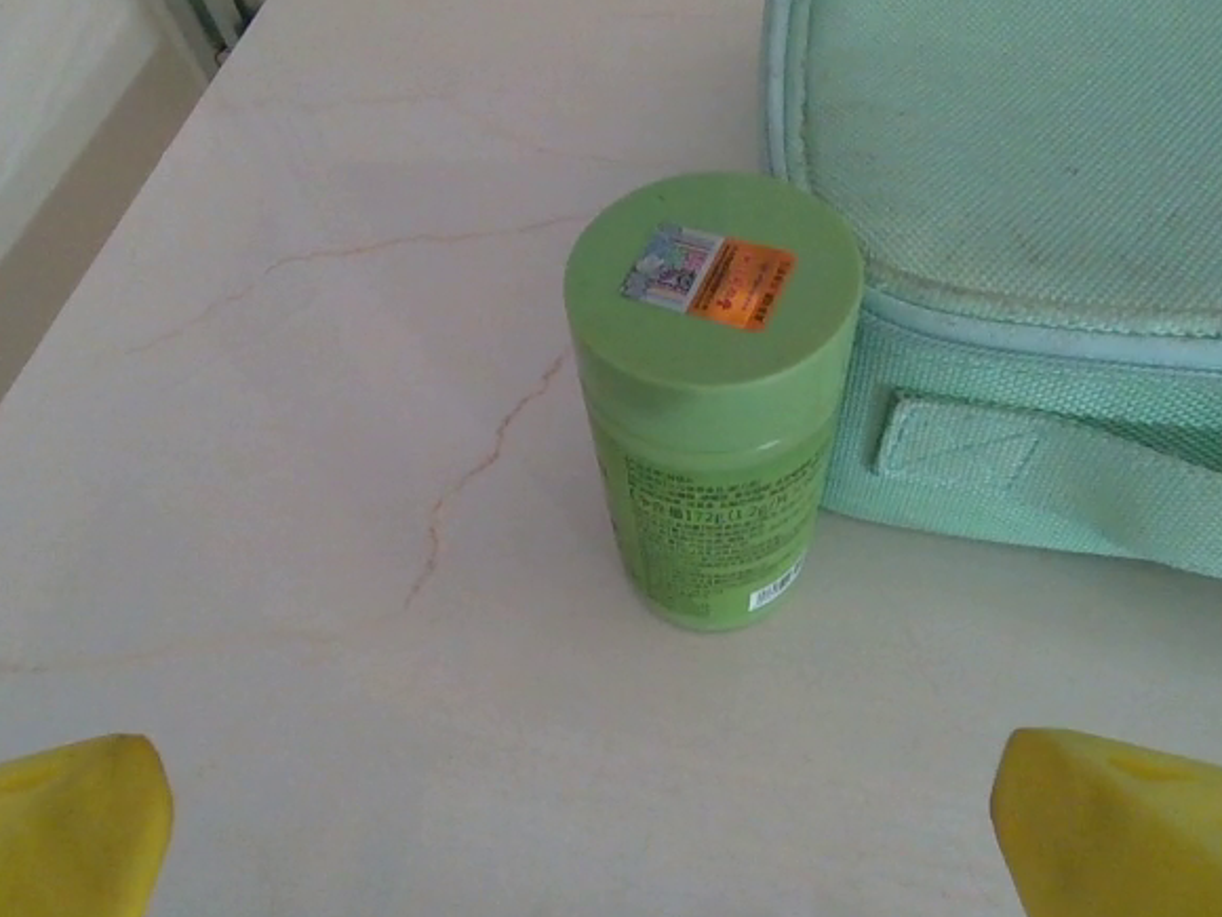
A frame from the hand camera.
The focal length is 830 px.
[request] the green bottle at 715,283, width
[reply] I'd estimate 4.5 cm.
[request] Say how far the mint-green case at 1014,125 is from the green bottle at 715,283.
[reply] Looks like 8.6 cm.
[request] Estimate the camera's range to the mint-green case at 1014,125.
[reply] 16.9 cm or so.
